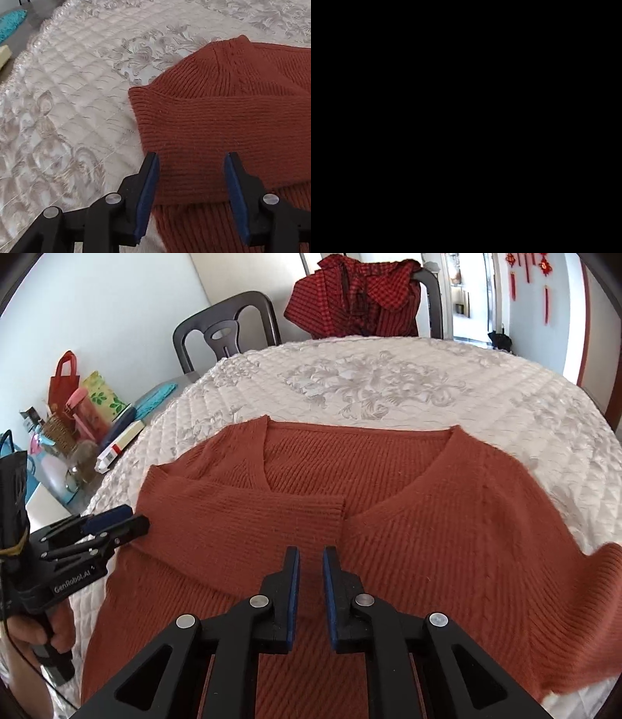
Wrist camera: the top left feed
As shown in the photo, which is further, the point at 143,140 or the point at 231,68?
the point at 231,68

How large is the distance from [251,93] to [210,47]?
68 mm

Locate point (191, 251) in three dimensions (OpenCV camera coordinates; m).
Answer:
(0.018, 0.073, 0.109)

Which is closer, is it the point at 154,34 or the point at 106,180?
the point at 106,180

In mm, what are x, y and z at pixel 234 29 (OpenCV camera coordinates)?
(100, -126, 246)

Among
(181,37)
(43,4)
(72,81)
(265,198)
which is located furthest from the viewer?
(43,4)

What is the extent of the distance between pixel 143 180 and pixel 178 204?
0.038 metres

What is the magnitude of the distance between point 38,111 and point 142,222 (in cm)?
17.3

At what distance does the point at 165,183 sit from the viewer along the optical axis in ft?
0.417

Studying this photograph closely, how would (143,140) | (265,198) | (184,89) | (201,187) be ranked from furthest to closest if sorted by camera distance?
(184,89)
(143,140)
(201,187)
(265,198)

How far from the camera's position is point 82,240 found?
0.243ft

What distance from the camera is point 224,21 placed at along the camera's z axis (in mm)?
260

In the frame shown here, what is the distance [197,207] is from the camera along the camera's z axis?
0.121 meters

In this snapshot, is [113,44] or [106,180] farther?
[113,44]

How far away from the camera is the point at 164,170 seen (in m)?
0.132

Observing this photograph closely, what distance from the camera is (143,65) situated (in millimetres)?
219

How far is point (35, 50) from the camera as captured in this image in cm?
26.9

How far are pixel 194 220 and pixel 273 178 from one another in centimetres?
5.8

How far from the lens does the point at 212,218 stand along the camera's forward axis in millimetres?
116

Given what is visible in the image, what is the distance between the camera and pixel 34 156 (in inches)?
6.60

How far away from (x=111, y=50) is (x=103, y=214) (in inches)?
8.24

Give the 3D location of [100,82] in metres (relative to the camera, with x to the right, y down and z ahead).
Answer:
(-0.057, -0.043, 0.210)

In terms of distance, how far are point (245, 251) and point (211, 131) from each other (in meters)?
0.084
